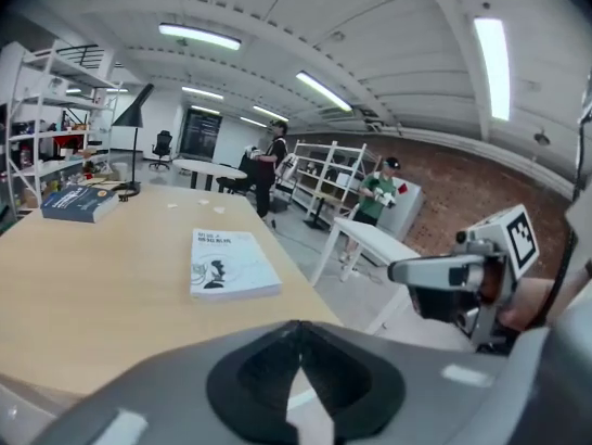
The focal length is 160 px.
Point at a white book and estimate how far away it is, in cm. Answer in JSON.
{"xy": [231, 263], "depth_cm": 38.3}
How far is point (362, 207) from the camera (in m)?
2.215
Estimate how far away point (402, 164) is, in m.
2.779
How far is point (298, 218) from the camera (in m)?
3.638
